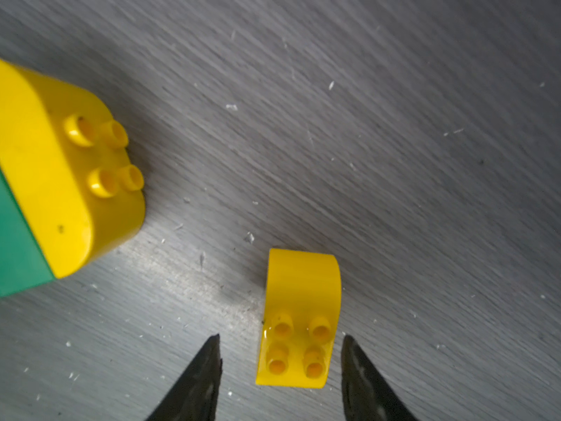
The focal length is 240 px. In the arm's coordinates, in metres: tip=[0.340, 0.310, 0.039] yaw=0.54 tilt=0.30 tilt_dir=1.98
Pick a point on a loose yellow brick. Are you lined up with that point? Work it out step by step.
Loose yellow brick: at (298, 288)
Where the gripper would land: (286, 346)
Gap right in the image ~ 0.004 m
Gap up in the image ~ 0.021 m
Image right, in the arm's axes = (cos(yaw), sin(yaw)) = (cos(0.54), sin(0.54)) = (0.858, 0.514)
Image up, in the arm's axes = (-sin(yaw), cos(yaw)) = (-0.514, 0.858)
Move = gap right * image right + gap up * image up = 0.004 * (0.858, 0.514) + 0.021 * (-0.514, 0.858) = (-0.007, 0.020) m
Goal = tip + move = (0.340, 0.310) + (-0.007, 0.020) = (0.333, 0.330) m
Length of the move = sqrt((-0.007)**2 + 0.020**2) = 0.021 m
Lined up (within 0.02 m)? 0.021 >= 0.02, so no
